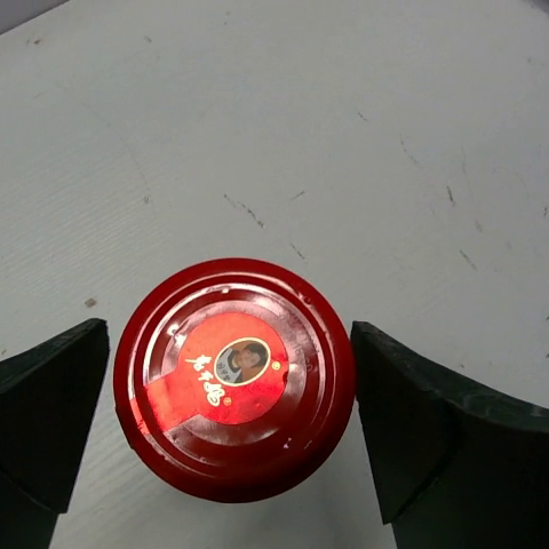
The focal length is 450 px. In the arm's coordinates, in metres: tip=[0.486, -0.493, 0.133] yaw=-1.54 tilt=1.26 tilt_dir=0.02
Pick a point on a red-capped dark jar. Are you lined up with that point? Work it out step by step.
Red-capped dark jar: pixel (235, 383)
Where the gripper would land if it went straight down: (226, 329)
Gap right in the picture: about 0.002 m
Gap up in the picture: about -0.021 m
Picture right, in the arm's axes = (cos(yaw), sin(yaw)) = (cos(-1.54), sin(-1.54)) = (0.031, -1.000)
Picture up, in the arm's axes = (-sin(yaw), cos(yaw)) = (1.000, 0.031)
Move = gap right * picture right + gap up * picture up = 0.002 * (0.031, -1.000) + (-0.021) * (1.000, 0.031) = (-0.021, -0.003) m
New position = tip + move = (0.486, -0.493) + (-0.021, -0.003) = (0.465, -0.496) m
Distance to move = sqrt((-0.021)^2 + (-0.003)^2) = 0.021 m
Lined up (within 0.02 m)? 0.021 >= 0.02, so no
